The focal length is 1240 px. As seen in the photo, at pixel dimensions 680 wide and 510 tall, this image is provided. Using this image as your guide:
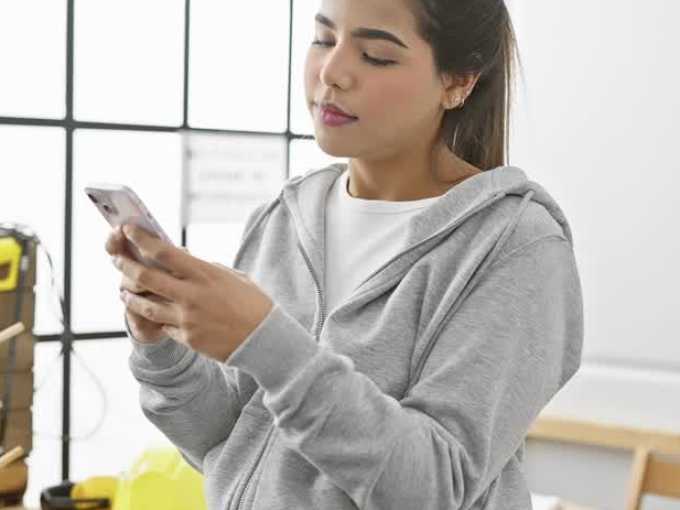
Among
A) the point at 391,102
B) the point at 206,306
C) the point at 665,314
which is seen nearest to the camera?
the point at 206,306

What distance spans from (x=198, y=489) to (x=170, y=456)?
0.26 feet

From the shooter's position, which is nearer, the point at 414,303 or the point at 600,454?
the point at 414,303

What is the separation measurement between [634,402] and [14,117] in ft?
6.23

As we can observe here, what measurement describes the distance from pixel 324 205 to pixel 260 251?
0.08 m

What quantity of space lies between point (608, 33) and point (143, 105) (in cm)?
135

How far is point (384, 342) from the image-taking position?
1.05 m

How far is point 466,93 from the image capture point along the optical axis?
119cm

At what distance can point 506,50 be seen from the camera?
1.22 metres

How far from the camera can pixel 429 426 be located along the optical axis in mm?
959

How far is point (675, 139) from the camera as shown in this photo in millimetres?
3414

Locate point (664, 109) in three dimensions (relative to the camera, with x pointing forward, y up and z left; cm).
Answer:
(342, 40, -89)

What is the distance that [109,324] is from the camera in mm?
3571

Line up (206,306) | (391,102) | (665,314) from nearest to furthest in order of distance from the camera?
1. (206,306)
2. (391,102)
3. (665,314)

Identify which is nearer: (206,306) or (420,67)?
(206,306)

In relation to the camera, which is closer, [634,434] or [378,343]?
[378,343]

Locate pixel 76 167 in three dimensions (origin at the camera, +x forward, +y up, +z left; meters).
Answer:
(3.48, 0.24, 0.74)

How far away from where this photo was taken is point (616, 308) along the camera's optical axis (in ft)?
11.6

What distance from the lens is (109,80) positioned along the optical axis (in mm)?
3539

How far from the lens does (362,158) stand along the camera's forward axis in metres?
1.18

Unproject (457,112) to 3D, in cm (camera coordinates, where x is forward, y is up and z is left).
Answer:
(122, 14, -12)

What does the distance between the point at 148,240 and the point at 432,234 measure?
26cm

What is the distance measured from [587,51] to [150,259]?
2.75 metres
